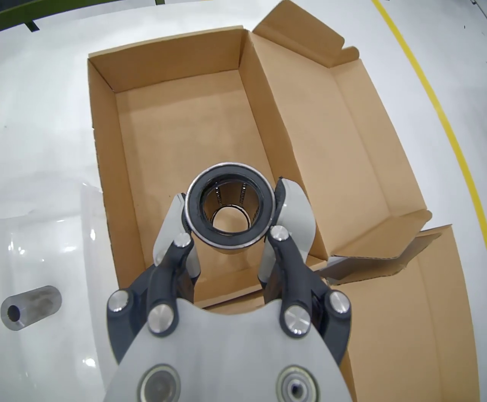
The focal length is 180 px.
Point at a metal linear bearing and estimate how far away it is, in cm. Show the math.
Position in the image: (228, 236)
Edges: (226, 249), (233, 162)
Apparent size = √((233 - 226)² + (249 - 162)²) = 87 px
Actual size ≈ 5.2 cm
Distance from the camera = focal length · actual size / apparent size = 180 · 5.2 / 87 = 10.8 cm
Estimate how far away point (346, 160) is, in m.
0.262
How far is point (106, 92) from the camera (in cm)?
24.8
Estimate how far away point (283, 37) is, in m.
0.257
